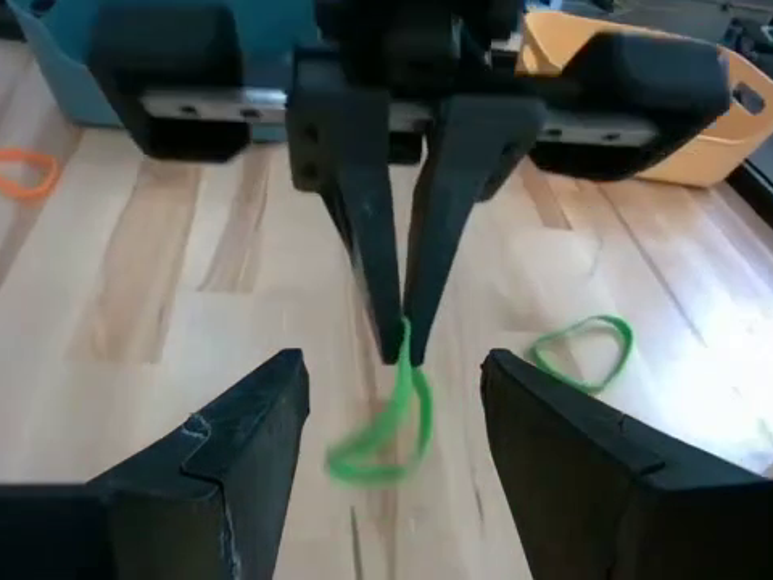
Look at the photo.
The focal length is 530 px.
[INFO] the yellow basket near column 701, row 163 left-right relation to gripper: right
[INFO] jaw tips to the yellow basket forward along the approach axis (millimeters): 335
